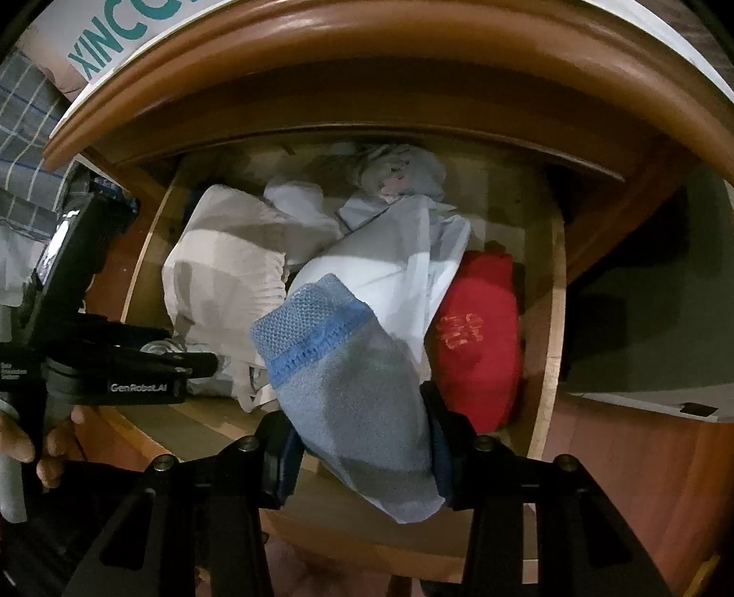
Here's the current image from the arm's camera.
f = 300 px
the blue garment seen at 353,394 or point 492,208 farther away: point 492,208
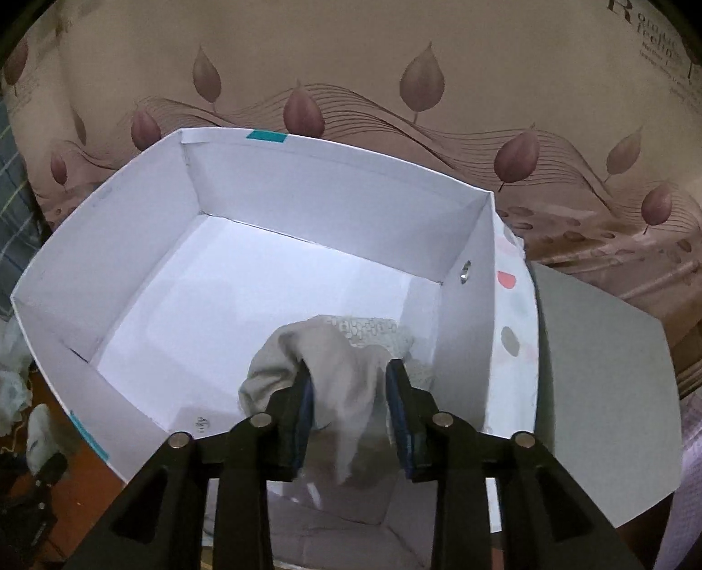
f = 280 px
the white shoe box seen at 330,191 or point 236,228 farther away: point 236,228
